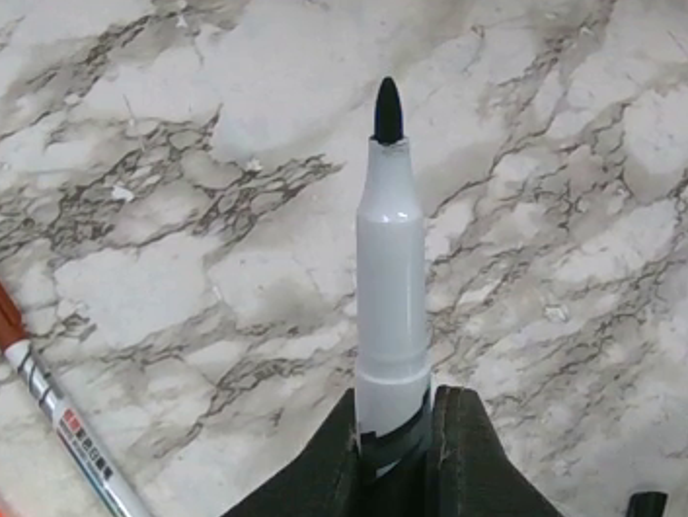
lens-to-surface at (217, 24) distance: 39.5 cm
Euclidean the surface at (661, 67)–the surface at (653, 317): 13.5 cm
the surface at (661, 67) vs the surface at (158, 432) nearer: The surface at (158, 432)
